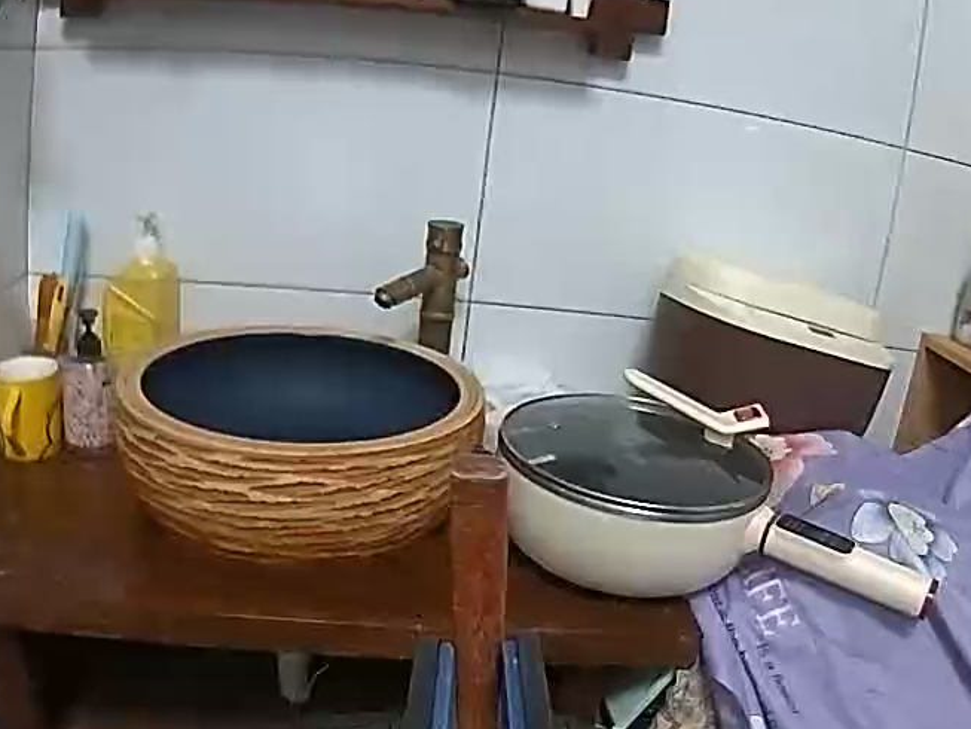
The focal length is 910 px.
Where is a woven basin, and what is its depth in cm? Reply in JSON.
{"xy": [263, 448], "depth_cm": 76.7}
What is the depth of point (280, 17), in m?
1.023
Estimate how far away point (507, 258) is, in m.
1.169
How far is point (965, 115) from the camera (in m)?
1.159
